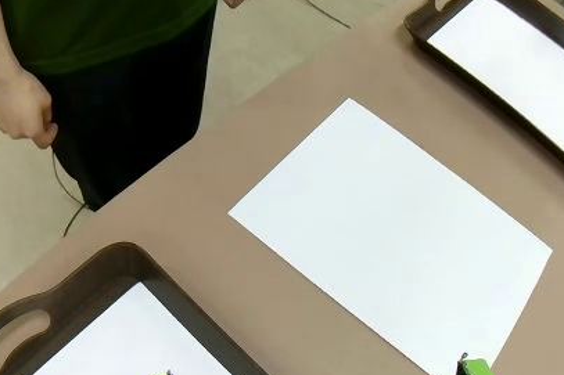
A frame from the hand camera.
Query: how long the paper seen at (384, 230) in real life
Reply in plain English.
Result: It comes to about 296 mm.
